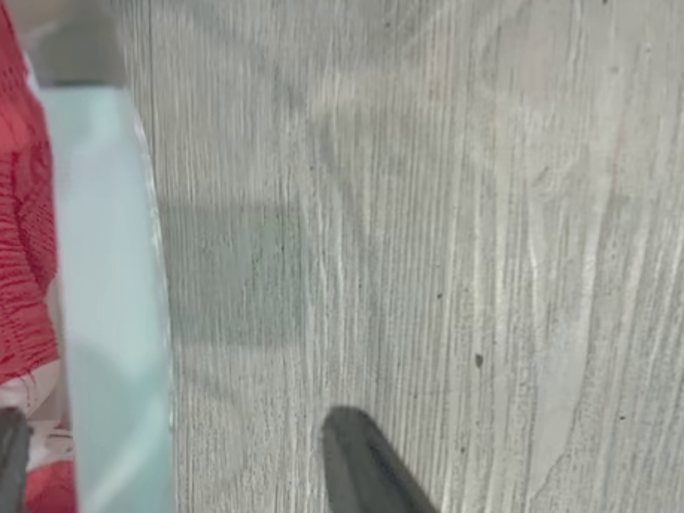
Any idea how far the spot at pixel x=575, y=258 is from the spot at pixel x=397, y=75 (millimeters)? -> 76 millimetres
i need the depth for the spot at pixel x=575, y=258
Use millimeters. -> 239 millimetres
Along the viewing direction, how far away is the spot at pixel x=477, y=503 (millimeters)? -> 254 millimetres
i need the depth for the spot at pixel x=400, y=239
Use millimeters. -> 234 millimetres
